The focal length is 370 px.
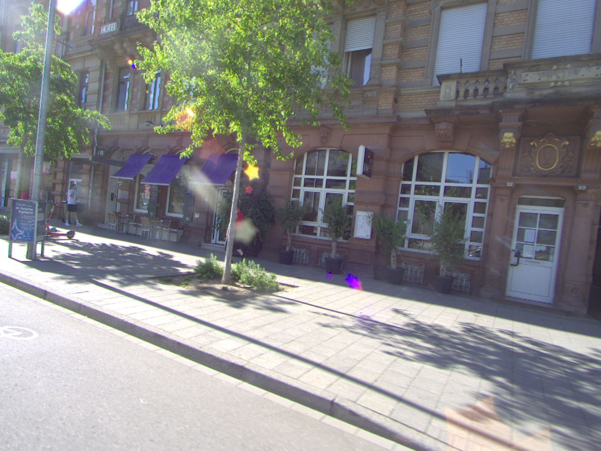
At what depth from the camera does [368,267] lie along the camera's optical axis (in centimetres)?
1101

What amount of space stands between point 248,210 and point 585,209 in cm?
885

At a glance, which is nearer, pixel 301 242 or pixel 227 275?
pixel 227 275

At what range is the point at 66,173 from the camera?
19.5m

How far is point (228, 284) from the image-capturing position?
25.7 ft

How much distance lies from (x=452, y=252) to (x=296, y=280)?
405 centimetres

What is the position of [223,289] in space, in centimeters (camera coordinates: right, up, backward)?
(-153, -122, -721)

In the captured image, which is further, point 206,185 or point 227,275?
point 206,185

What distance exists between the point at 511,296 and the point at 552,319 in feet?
5.52

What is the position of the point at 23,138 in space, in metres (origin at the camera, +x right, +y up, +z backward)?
(-9.67, 2.93, -12.65)

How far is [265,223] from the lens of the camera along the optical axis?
12136mm

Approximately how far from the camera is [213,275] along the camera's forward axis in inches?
321

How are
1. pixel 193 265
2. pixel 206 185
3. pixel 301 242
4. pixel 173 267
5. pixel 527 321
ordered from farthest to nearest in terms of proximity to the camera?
1. pixel 206 185
2. pixel 301 242
3. pixel 193 265
4. pixel 173 267
5. pixel 527 321

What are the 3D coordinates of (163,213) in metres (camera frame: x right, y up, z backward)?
(-6.02, 0.51, -16.03)

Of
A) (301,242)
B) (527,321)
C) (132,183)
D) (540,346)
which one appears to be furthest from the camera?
(132,183)

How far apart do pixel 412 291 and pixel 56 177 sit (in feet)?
64.6

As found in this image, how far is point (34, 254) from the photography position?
7880 millimetres

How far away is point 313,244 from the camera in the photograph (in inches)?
473

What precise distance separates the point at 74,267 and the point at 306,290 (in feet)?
16.4

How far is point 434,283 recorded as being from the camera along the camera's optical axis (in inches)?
408

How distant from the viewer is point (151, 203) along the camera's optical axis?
1598cm

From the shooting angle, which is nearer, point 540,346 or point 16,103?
point 540,346

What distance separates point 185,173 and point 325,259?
7.57m
